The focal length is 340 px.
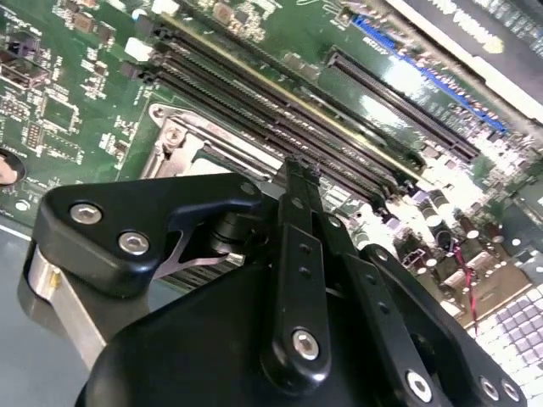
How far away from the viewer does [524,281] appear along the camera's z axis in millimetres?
178

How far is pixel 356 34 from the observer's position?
0.15 meters

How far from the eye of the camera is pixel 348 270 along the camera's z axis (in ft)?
0.30

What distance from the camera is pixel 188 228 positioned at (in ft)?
0.32

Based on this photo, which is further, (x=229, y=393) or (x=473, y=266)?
(x=473, y=266)

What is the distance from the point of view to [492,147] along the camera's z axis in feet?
0.57

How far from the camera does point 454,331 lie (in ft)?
0.30

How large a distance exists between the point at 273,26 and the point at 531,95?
10.2 cm

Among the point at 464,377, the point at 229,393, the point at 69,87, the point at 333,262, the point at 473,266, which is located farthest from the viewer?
the point at 473,266

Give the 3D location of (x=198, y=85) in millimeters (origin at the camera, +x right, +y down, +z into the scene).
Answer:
(-34, -56, 161)

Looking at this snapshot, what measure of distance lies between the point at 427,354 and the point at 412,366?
0.086 feet

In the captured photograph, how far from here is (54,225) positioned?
0.220 feet

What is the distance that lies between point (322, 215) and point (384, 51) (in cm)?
8.5

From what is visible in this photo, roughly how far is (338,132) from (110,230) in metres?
0.13

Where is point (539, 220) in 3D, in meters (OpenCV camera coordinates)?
(0.139, 0.009, 0.172)

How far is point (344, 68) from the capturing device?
5.74 inches

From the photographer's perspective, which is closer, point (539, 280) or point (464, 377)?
point (464, 377)

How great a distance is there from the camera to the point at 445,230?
0.19 meters

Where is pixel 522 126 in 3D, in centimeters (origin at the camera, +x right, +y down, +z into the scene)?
(7.2, -2.1, 9.5)

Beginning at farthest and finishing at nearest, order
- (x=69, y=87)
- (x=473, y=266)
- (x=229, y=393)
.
(x=473, y=266)
(x=69, y=87)
(x=229, y=393)

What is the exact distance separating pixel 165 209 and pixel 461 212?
0.18 meters

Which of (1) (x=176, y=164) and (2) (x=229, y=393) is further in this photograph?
(1) (x=176, y=164)

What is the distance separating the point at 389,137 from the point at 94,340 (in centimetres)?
15.4
